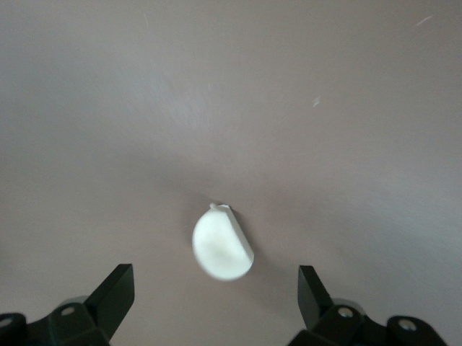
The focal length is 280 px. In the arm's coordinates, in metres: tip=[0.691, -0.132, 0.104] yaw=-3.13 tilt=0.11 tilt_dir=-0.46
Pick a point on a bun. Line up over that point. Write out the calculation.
Bun: pixel (222, 246)
Where the gripper would land: (231, 242)
Offset right in the image ≈ -0.008 m
Offset up in the image ≈ -0.004 m
Image right, in the arm's axes = (cos(yaw), sin(yaw)) = (cos(-3.13), sin(-3.13)) = (-1.000, -0.012)
Image up, in the arm's axes = (-sin(yaw), cos(yaw)) = (0.012, -1.000)
Move = offset right × image right + offset up × image up = -0.008 × (-1.000, -0.012) + (-0.004) × (0.012, -1.000) = (0.008, 0.004) m
Goal = tip + move = (0.691, -0.132) + (0.008, 0.004) = (0.699, -0.128) m
Length of the move = √(0.008² + 0.004²) = 0.009 m
Already lined up (within 0.02 m)? 0.009 < 0.02, so yes
